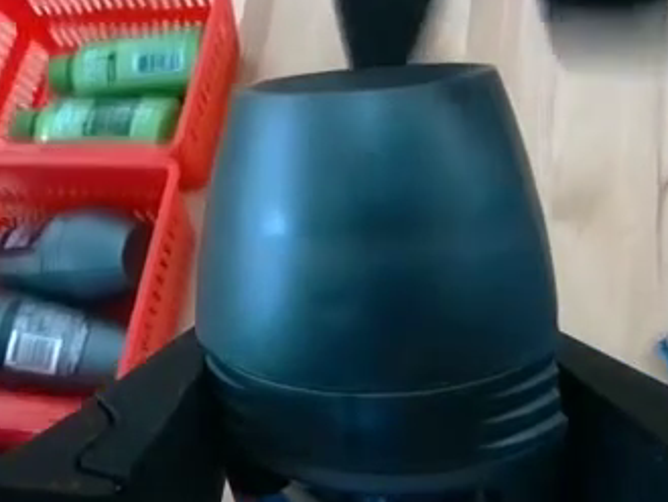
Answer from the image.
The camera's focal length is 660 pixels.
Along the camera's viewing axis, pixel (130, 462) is 6.2 cm out.
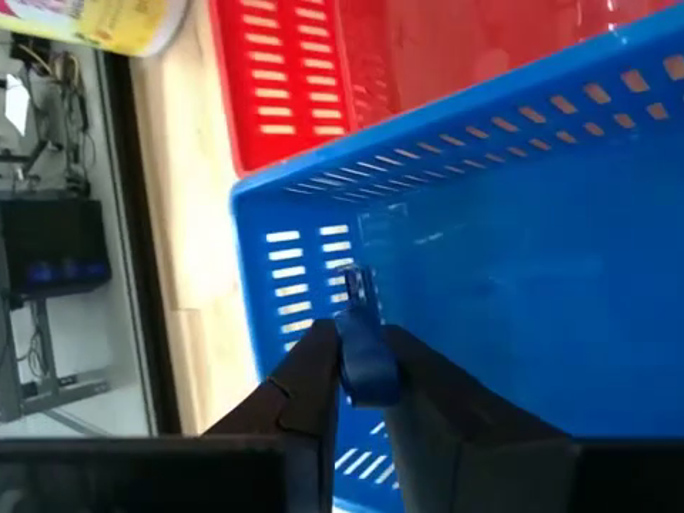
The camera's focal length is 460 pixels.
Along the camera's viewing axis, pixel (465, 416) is 6.5 cm out.
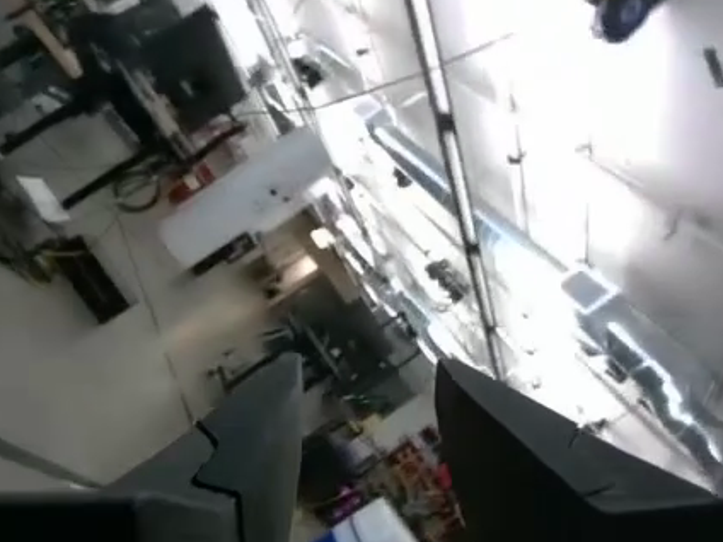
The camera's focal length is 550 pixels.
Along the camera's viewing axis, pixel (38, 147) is 277.7 cm out.
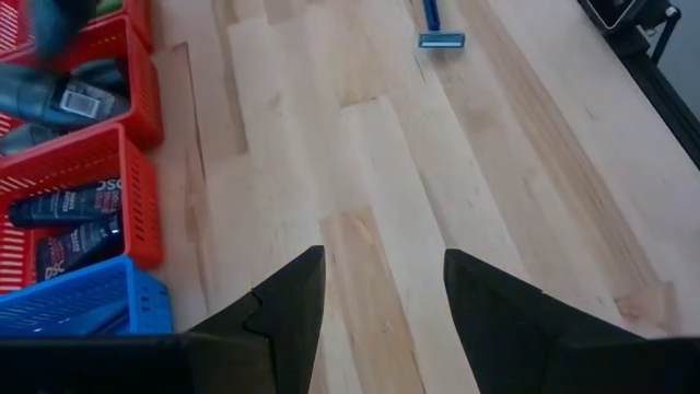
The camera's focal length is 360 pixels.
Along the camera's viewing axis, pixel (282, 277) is 8.3 cm out.
